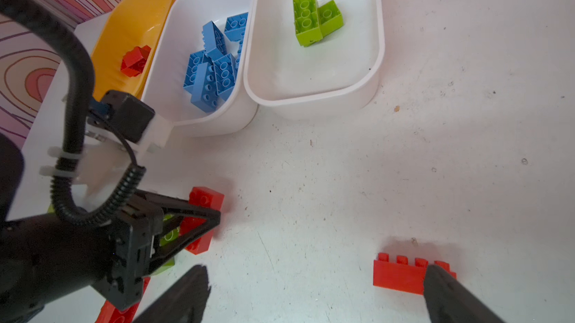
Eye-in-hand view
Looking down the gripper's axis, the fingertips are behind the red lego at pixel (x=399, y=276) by 65 millimeters.
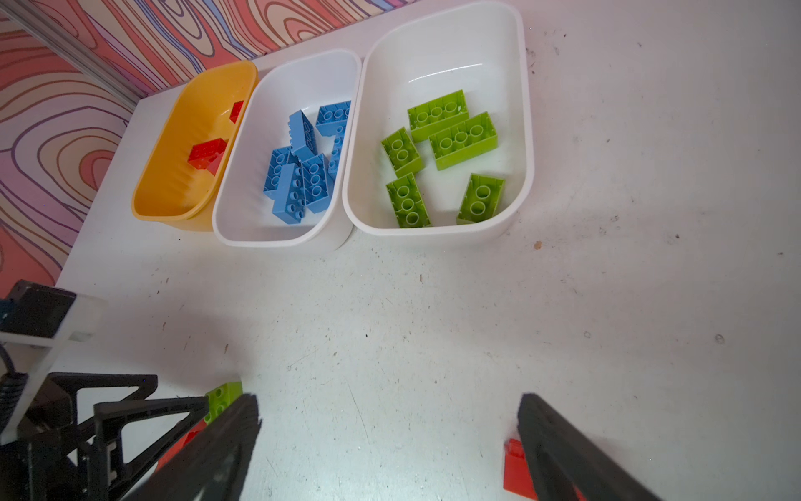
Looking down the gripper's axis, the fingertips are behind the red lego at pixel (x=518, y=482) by 36 millimeters.
